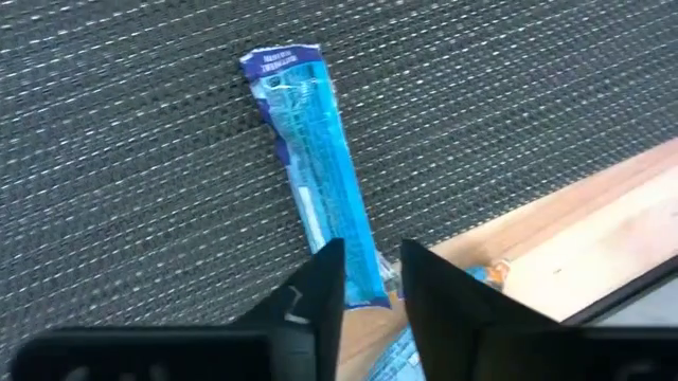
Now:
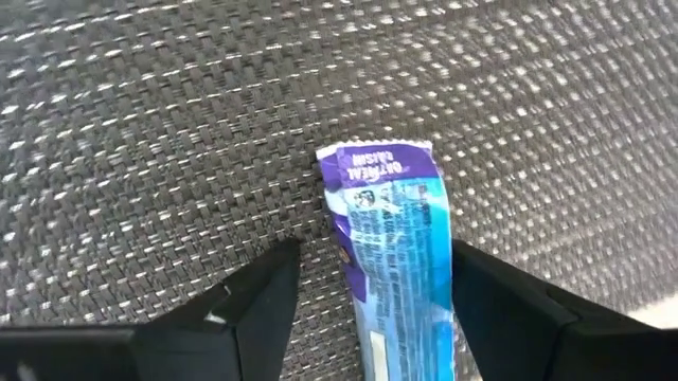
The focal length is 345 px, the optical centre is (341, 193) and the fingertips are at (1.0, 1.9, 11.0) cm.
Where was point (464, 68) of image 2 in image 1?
out of view
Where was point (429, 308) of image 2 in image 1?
[330, 151]
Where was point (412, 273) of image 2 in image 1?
[312, 125]
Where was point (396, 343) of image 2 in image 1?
[316, 188]
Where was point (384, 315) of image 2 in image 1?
[303, 168]
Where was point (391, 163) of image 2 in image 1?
[289, 57]
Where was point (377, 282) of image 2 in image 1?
[293, 142]
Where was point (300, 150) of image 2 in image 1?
[227, 61]
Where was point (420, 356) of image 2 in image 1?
[333, 193]
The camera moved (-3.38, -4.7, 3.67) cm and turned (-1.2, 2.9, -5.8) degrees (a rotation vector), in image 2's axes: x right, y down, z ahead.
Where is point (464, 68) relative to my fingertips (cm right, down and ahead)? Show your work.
In image 1: out of view, so can't triangulate
Depth by eye ≈ 9.5 cm
Right of the camera = (x − centre x) × depth / focal length = (464 − 341) × 9.5 / 345 = 3.4 cm
Down from the camera = (y − centre y) × depth / focal length = (68 − 193) × 9.5 / 345 = -3.4 cm
Offset = (right, down, depth) − fingertips = (3.4, -3.4, 9.5) − (1.0, 1.9, 11.0) = (2.4, -5.3, -1.5) cm
Is that point where the fingertips would close? no
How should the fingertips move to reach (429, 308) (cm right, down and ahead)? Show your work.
In image 1: (330, 151)
Lens distortion: small
Without the rotation = (330, 151) rotated by (1.2, -2.9, 5.8) degrees = (317, 142)
Disparity in y = 142 − 308 = -166 px
Pixels from centre = 142 − 193 = -51 px
Depth = (focal length × move down − pixels from centre × move ahead) / disparity = (345 × (-4.7) − (-51) × 3.67) / (-166) = (-1621.5 − (-187.17)) / (-166) = -1434.33 / (-166) = 8.6 cm
Right of the camera = (x − centre x) × depth / focal length = (429 − 341) × 8.6 / 345 = 2.2 cm
Down from the camera = (y − centre y) × depth / focal length = (308 − 193) × 8.6 / 345 = 2.9 cm
Offset = (right, down, depth) − fingertips = (2.2, 2.9, 8.6) − (1.0, 1.9, 11.0) = (1.2, 1.0, -2.4) cm
Is that point where the fingertips would close? maybe
